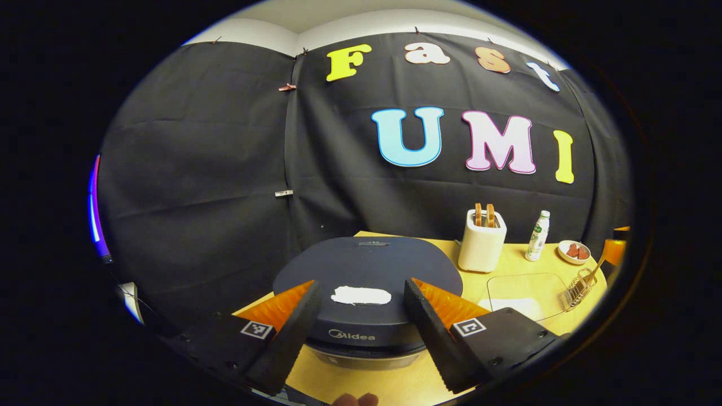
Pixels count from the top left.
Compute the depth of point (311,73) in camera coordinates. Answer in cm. 80.2 cm
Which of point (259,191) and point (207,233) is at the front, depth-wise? point (207,233)
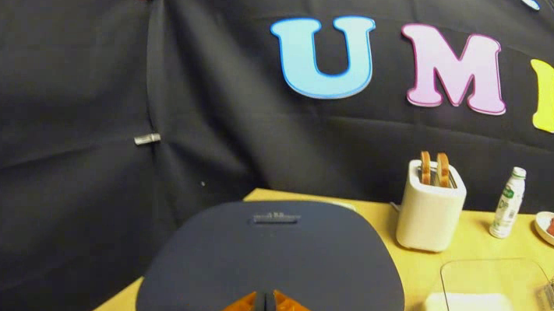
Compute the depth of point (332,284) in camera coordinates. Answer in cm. 15.1 cm
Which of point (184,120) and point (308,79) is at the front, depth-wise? point (308,79)
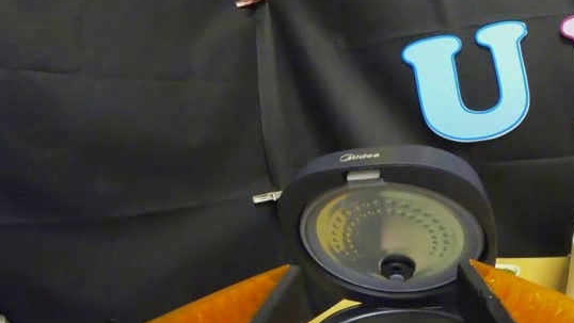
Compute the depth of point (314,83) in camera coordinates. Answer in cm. 100.2 cm
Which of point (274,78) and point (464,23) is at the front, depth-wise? point (464,23)
